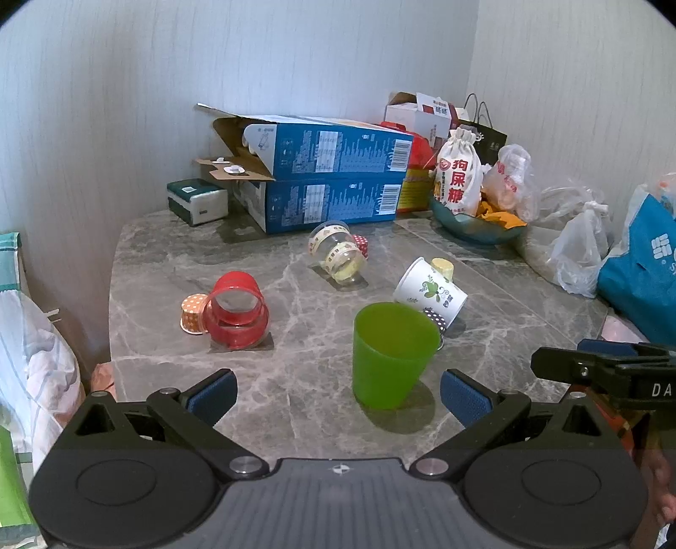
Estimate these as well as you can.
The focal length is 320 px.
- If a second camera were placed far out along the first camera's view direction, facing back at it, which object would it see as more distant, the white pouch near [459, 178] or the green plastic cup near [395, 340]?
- The green plastic cup
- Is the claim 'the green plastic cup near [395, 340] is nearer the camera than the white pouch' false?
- No
